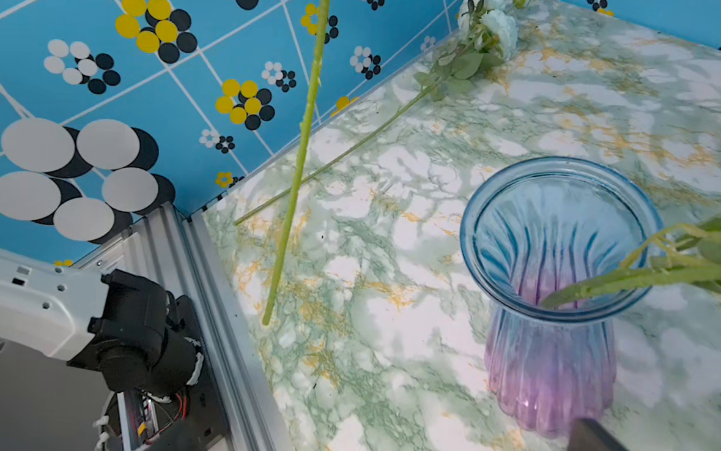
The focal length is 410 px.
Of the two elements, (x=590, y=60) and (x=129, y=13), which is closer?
(x=129, y=13)

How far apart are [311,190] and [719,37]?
1.906ft

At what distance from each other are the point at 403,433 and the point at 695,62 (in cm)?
58.5

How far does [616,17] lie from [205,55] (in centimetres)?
64.5

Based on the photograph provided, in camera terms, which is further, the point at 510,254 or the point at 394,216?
the point at 394,216

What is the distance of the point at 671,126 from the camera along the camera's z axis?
19.32 inches

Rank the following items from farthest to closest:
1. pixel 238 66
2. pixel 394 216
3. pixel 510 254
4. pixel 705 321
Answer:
pixel 238 66, pixel 394 216, pixel 705 321, pixel 510 254

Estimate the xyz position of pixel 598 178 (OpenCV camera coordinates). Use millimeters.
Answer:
(136, -25, 229)

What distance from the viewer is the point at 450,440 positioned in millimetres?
376

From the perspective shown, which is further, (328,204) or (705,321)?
(328,204)

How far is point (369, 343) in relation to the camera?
452 mm

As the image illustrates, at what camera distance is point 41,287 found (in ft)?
1.213

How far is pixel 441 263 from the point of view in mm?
481

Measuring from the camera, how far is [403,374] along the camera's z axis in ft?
1.381

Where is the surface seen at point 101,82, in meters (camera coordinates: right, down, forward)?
(-0.363, -0.189, 0.579)

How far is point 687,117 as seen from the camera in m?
0.491

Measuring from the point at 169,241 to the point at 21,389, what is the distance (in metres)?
0.251

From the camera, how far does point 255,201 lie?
0.641 meters

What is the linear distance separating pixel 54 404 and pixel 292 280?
33.4 cm

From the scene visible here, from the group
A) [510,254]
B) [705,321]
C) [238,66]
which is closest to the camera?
[510,254]

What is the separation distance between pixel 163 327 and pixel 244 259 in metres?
0.164

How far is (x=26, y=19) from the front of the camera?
0.506m

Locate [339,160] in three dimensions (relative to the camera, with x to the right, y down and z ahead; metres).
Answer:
(-0.031, -0.097, 0.636)
